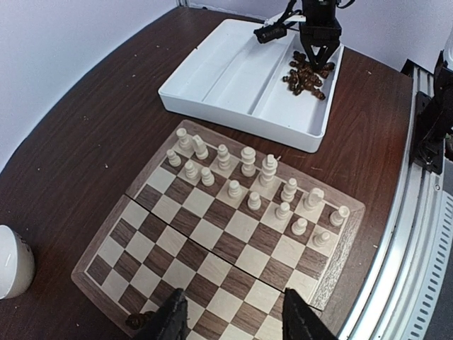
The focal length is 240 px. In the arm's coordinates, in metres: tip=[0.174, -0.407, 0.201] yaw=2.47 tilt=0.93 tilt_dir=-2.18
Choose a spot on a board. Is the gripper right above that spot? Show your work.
Board: pixel (177, 233)
Spot straight below the gripper: (245, 299)
Gap right in the picture ≈ -0.081 m
Gap up in the picture ≈ 0.074 m
Picture right, in the arm's axes = (cos(yaw), sin(yaw)) = (cos(2.47), sin(2.47)) = (-0.783, 0.622)
Picture up, in the arm's axes = (-sin(yaw), cos(yaw)) = (-0.622, -0.783)
Move = gap right × picture right + gap up × picture up = -0.081 × (-0.783, 0.622) + 0.074 × (-0.622, -0.783) = (0.017, -0.108) m
Target = tip + move = (0.174, -0.407) + (0.017, -0.108) = (0.191, -0.515) m
Distance to move = √(0.017² + (-0.108)²) = 0.109 m
Lined up (within 0.02 m)? 0.109 ≥ 0.02, so no
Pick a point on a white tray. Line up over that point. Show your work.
White tray: pixel (227, 84)
Spot straight below the gripper: (245, 299)
Gap right in the picture ≈ -0.028 m
Gap up in the picture ≈ 0.343 m
Picture right, in the arm's axes = (cos(yaw), sin(yaw)) = (cos(2.47), sin(2.47)) = (-0.783, 0.622)
Picture up, in the arm's axes = (-sin(yaw), cos(yaw)) = (-0.622, -0.783)
Move = gap right × picture right + gap up × picture up = -0.028 × (-0.783, 0.622) + 0.343 × (-0.622, -0.783) = (-0.191, -0.286) m
Target = tip + move = (0.174, -0.407) + (-0.191, -0.286) = (-0.017, -0.693) m
Distance to move = √((-0.191)² + (-0.286)²) = 0.344 m
Lined up to begin with (within 0.02 m)? 0.344 ≥ 0.02, so no
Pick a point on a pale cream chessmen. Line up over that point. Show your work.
Pale cream chessmen: pixel (337, 217)
Spot straight below the gripper: (245, 299)
Gap right in the picture ≈ 0.108 m
Gap up in the picture ≈ 0.086 m
Picture right, in the arm's axes = (cos(yaw), sin(yaw)) = (cos(2.47), sin(2.47)) = (-0.783, 0.622)
Picture up, in the arm's axes = (-sin(yaw), cos(yaw)) = (-0.622, -0.783)
Move = gap right × picture right + gap up × picture up = 0.108 × (-0.783, 0.622) + 0.086 × (-0.622, -0.783) = (-0.138, 0.000) m
Target = tip + move = (0.174, -0.407) + (-0.138, 0.000) = (0.036, -0.407) m
Distance to move = √((-0.138)² + 0.000²) = 0.138 m
Lined up to begin with (within 0.02 m)? 0.138 ≥ 0.02, so no
